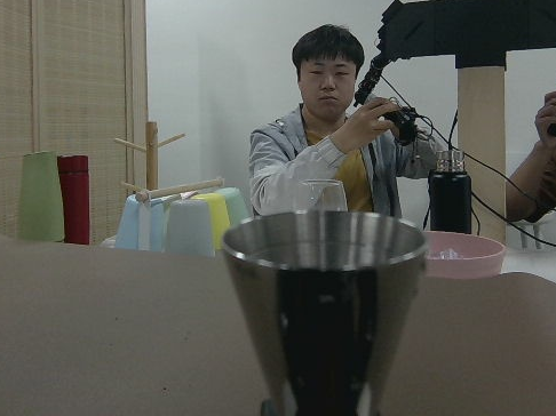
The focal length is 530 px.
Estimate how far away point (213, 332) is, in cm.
42.7
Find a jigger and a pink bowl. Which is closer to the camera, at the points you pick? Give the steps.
Jigger: pixel (324, 281), depth ≈ 19.5 cm
Pink bowl: pixel (467, 262), depth ≈ 68.0 cm
Compare the depths: 19.5 < 68.0
Closer: jigger
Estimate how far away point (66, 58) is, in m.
1.782
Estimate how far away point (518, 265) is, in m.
1.021
